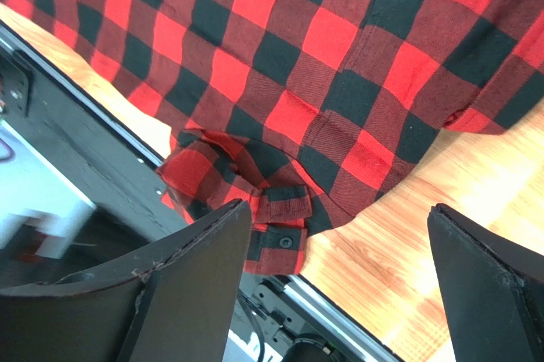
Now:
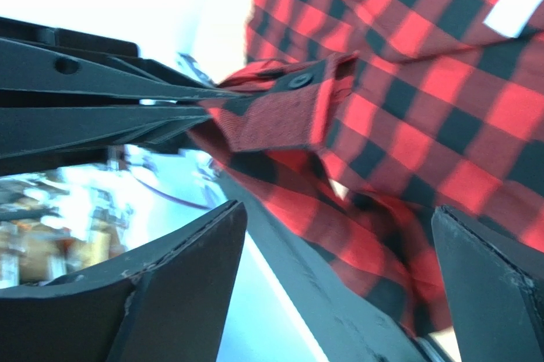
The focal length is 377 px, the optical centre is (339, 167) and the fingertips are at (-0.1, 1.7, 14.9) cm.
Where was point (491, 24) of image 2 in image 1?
out of view
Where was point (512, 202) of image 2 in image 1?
[330, 131]
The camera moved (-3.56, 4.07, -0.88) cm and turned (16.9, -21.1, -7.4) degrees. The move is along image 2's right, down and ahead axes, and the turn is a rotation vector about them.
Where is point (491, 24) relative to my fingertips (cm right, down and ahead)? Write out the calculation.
Match in image 1: out of view, so can't triangulate
Depth: about 31.2 cm
Right of the camera = (x - centre x) * depth / focal length = (491 - 339) * 31.2 / 377 = 12.6 cm
Down from the camera = (y - centre y) * depth / focal length = (24 - 167) * 31.2 / 377 = -11.8 cm
Offset = (right, down, depth) - fingertips = (12.6, -11.8, 31.2) - (-0.1, 1.7, 14.9) = (12.7, -13.5, 16.3) cm
Between the fingers? no
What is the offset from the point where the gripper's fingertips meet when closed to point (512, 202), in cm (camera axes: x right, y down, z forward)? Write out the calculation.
Match in image 1: (330, 131)
Lens distortion: small
With the camera's turn undone = (330, 131) rotated by (-16.9, 21.1, 7.4) degrees = (474, 254)
Disparity in y = 254 - 202 = 52 px
Pixels from centre = 254 - 167 = 87 px
Depth = (focal length * move down - pixels from centre * move ahead) / disparity = (377 * 4.07 - 87 * (-0.88)) / 52 = (1534.39 - (-76.56)) / 52 = 1610.95 / 52 = 31.0 cm
Right of the camera: about 14.4 cm
Down from the camera: about 2.9 cm
Offset = (right, down, depth) - fingertips = (14.4, 2.9, 31.0) - (-0.1, 1.7, 14.9) = (14.5, 1.2, 16.1) cm
Between the fingers? no
